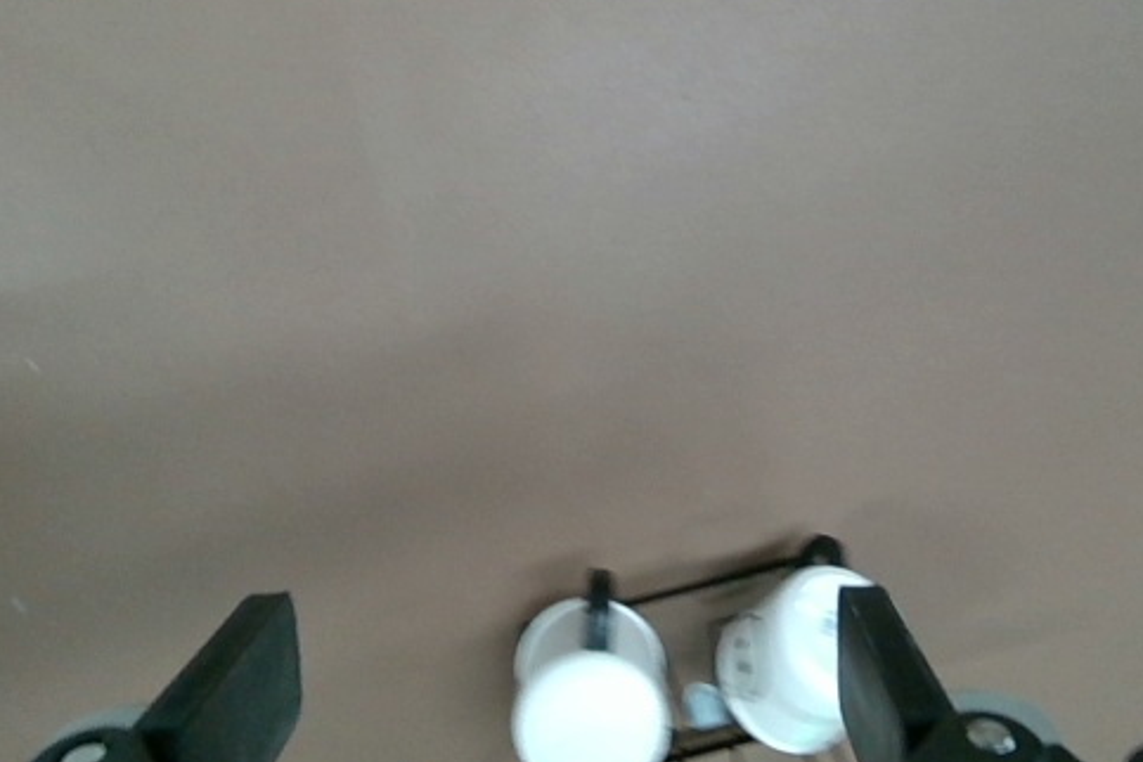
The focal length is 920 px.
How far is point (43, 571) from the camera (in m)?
0.64
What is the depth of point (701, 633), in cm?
66.7
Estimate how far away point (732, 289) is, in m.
0.65
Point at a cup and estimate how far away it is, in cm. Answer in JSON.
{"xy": [779, 647], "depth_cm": 53.6}
